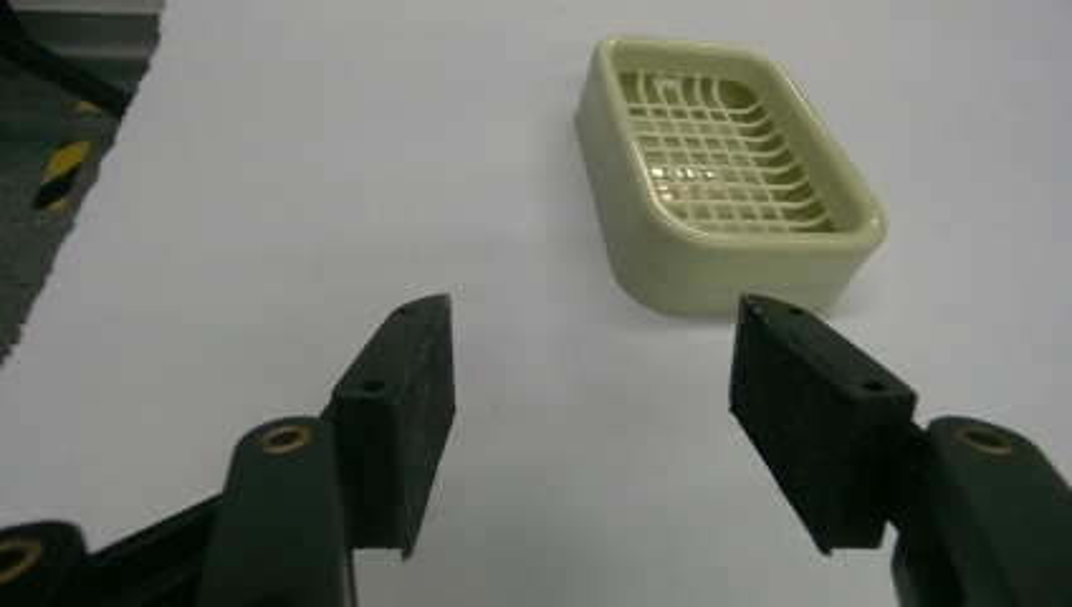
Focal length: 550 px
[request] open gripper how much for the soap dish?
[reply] ~0.09 m
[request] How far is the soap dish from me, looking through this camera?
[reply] ~0.21 m
